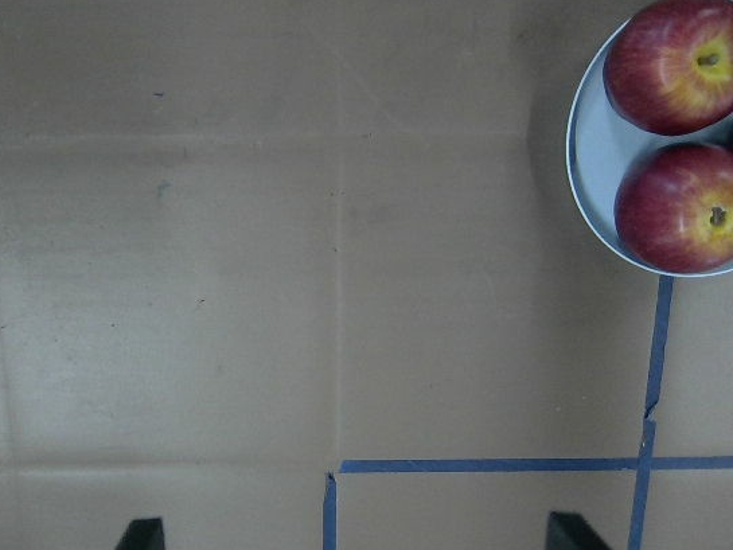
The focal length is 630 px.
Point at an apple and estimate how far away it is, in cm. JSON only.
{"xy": [674, 197], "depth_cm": 36.4}
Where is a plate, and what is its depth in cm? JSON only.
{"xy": [603, 144], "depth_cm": 41.3}
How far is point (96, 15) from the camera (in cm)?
40.5
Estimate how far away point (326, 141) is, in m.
0.421
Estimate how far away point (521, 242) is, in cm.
43.5
